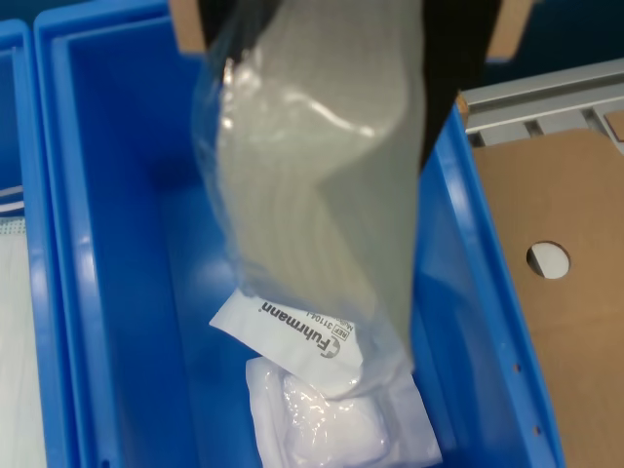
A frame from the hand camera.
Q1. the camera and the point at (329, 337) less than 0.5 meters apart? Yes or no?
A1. yes

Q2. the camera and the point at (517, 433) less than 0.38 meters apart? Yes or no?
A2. yes

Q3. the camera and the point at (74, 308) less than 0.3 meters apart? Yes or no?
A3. yes

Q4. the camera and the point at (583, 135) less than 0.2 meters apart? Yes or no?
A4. no

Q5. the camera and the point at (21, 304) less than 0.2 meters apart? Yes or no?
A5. no

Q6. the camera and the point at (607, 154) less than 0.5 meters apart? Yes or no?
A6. yes

